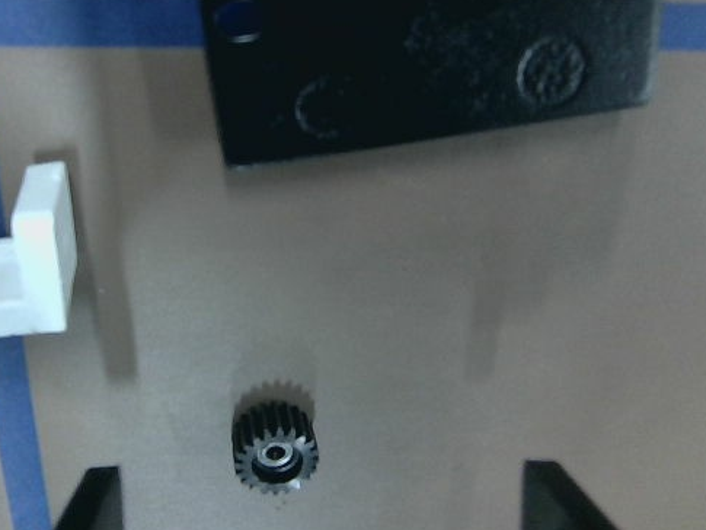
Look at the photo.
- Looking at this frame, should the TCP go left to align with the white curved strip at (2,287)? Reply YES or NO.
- YES
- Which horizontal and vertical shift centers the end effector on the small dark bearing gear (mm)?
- 10 millimeters to the left, 2 millimeters up
